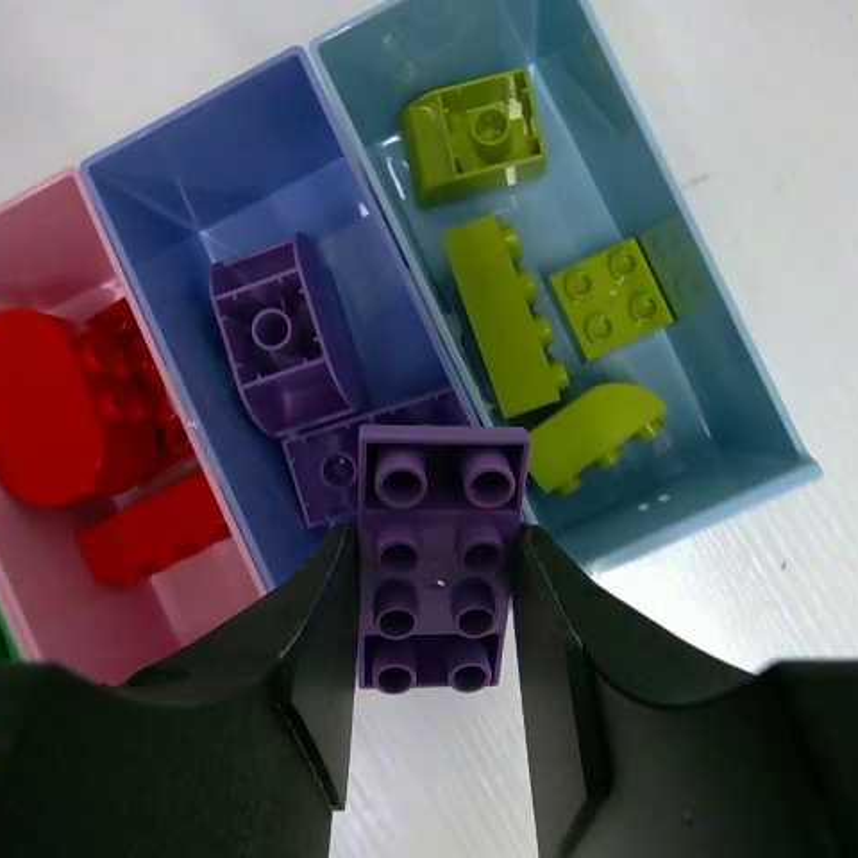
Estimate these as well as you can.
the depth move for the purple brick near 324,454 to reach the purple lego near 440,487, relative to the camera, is closer
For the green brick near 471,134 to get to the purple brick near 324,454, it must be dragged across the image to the left.
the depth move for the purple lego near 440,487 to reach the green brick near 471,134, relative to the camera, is farther
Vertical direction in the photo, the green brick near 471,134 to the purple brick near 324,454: down.
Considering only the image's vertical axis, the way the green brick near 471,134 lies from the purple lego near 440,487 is up.
